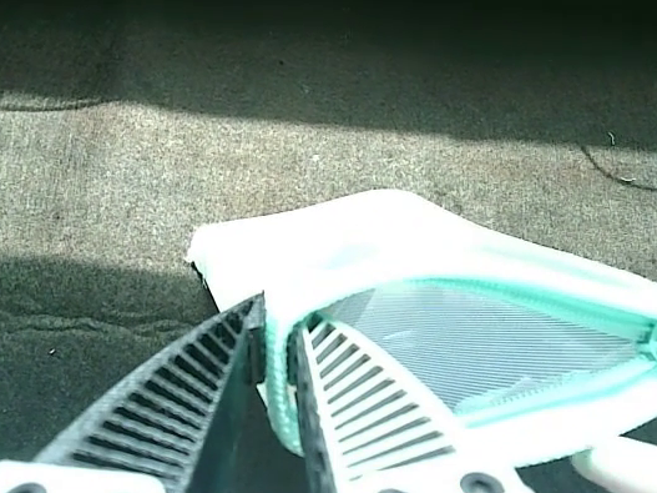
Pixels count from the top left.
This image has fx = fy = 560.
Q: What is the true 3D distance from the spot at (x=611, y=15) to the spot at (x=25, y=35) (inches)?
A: About 10.4 inches
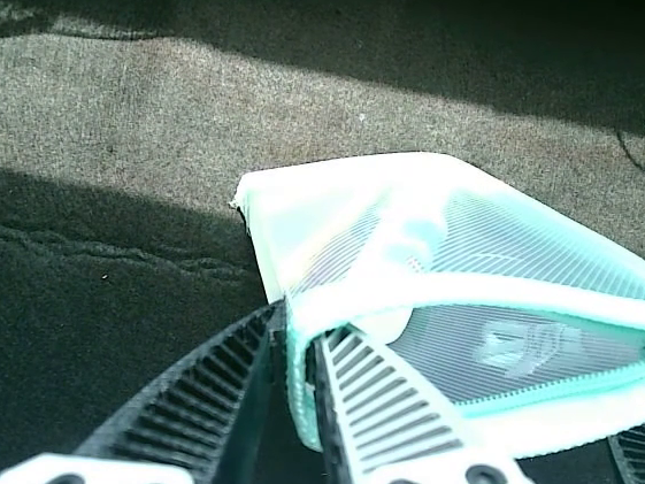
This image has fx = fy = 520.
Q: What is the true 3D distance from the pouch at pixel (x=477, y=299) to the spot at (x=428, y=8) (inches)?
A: About 5.6 inches
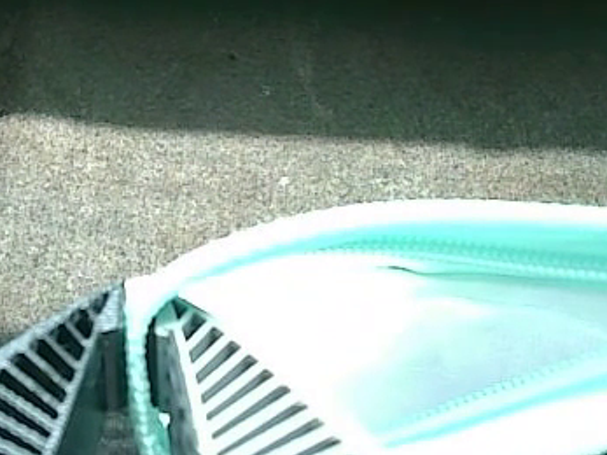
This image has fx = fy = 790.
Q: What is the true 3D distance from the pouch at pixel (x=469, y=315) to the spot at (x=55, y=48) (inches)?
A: About 8.7 inches
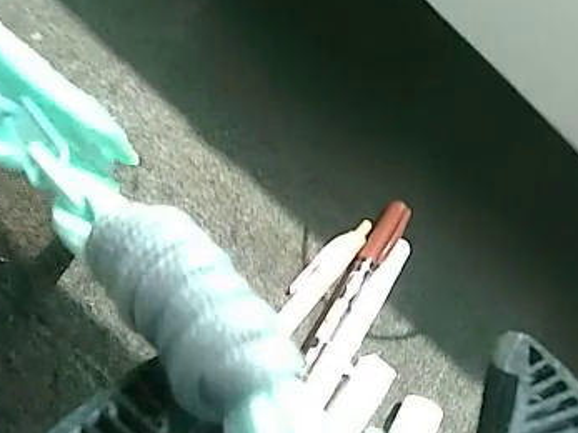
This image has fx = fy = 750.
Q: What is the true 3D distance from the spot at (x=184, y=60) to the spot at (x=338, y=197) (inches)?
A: About 4.3 inches
